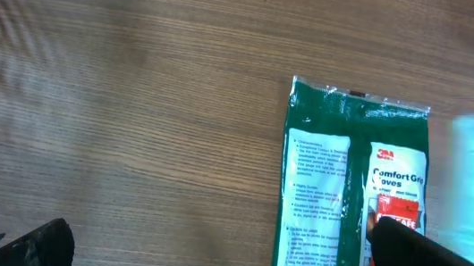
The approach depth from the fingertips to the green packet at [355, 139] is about 144 mm.
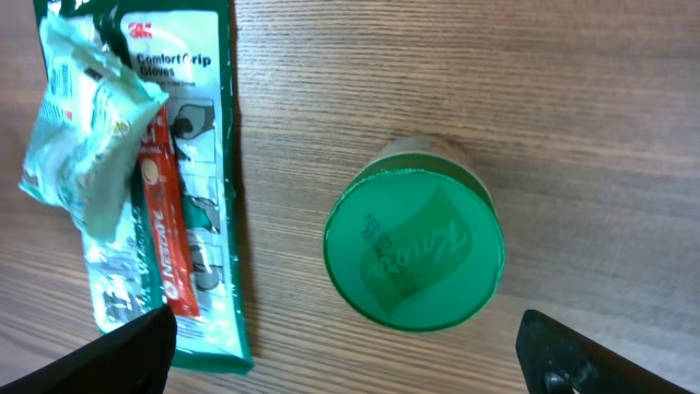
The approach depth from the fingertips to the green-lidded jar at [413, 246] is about 35 mm.
